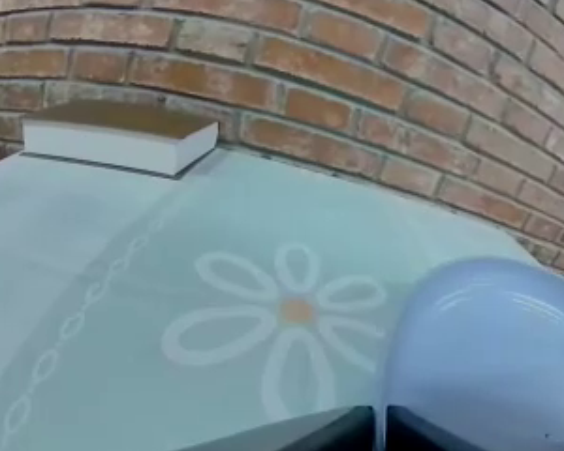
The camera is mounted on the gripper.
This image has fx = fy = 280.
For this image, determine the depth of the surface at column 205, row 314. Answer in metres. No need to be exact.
0.16 metres.
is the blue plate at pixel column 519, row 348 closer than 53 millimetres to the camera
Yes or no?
No.
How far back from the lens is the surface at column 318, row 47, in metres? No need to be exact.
0.39 metres.
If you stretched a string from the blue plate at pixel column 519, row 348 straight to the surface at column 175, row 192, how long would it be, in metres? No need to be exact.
0.33 metres.
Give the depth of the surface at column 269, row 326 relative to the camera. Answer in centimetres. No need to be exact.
16 centimetres.
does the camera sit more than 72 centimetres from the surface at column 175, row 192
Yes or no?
No.
